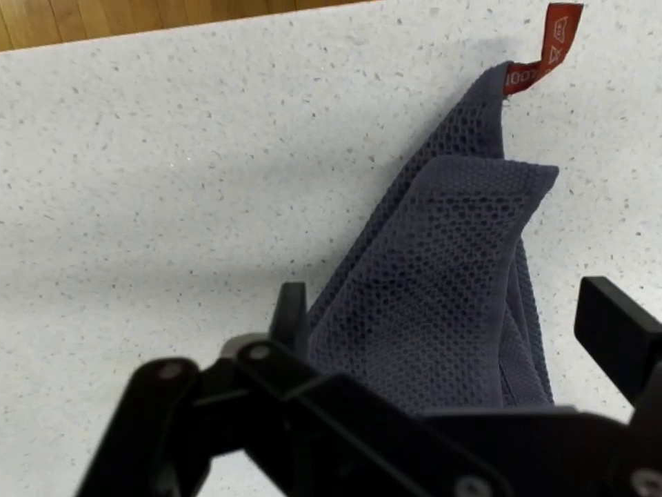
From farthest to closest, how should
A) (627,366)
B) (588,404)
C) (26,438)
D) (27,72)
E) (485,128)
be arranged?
(26,438), (588,404), (27,72), (485,128), (627,366)

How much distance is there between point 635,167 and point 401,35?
5.26 inches

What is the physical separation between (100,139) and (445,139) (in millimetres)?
183

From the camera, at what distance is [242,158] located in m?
0.270

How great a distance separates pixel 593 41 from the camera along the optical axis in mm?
228

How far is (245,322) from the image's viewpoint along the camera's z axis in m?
0.309

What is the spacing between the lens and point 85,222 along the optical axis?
0.972 feet

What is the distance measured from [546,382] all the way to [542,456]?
0.233 meters

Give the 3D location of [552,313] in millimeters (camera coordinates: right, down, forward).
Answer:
(126, 37, 282)

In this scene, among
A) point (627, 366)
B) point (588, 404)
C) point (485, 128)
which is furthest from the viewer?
point (588, 404)

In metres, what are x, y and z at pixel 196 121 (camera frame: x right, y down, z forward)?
(-0.070, -0.067, 0.265)

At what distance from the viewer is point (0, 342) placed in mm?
338

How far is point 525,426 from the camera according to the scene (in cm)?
8.9

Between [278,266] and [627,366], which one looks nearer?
[627,366]

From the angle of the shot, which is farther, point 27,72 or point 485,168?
point 27,72

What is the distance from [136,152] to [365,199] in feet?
0.415

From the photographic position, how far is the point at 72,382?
1.129 ft

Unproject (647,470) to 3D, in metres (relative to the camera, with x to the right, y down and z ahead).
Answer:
(0.045, 0.031, 0.070)

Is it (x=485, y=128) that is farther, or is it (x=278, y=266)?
(x=278, y=266)

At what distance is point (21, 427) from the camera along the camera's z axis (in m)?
0.366

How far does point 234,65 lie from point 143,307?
157 mm

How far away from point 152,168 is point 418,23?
158mm

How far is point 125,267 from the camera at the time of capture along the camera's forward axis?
305 millimetres
